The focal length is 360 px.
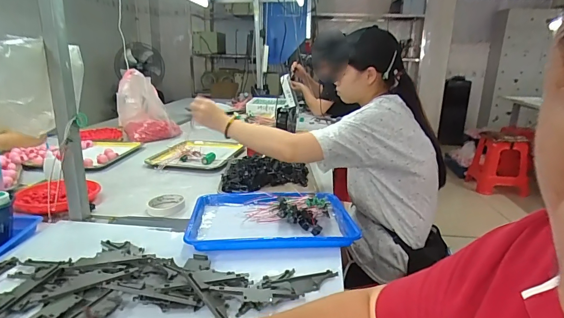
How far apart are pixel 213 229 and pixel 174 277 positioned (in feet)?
0.57

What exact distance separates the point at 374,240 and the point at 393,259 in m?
0.09

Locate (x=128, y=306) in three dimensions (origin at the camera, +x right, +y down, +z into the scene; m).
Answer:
(-0.221, 0.212, 0.516)

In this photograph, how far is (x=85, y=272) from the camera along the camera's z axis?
0.56 m

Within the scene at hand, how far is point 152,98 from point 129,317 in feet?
4.19

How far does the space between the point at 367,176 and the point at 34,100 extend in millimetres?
826

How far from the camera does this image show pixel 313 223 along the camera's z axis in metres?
0.75

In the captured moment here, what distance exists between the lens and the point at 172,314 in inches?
19.53

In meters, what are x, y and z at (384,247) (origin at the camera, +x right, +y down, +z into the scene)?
(0.305, 0.264, 1.065)

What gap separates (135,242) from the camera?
70.1 centimetres

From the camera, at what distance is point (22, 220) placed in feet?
2.45

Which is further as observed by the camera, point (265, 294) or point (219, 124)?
point (219, 124)

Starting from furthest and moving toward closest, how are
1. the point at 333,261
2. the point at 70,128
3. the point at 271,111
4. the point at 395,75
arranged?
the point at 271,111
the point at 395,75
the point at 70,128
the point at 333,261

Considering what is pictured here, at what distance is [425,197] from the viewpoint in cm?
106.7

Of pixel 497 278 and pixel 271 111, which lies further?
pixel 271 111

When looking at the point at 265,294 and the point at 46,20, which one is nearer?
the point at 265,294

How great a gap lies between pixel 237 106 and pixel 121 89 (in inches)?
36.20

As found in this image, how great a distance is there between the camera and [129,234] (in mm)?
722

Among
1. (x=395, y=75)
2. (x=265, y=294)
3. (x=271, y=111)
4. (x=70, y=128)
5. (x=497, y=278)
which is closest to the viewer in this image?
(x=497, y=278)

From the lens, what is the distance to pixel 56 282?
1.796 feet

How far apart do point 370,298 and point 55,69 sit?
2.316 ft

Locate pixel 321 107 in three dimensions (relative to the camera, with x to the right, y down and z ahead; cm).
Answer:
(25.7, -33.5, 233.2)

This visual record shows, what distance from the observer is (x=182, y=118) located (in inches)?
84.32
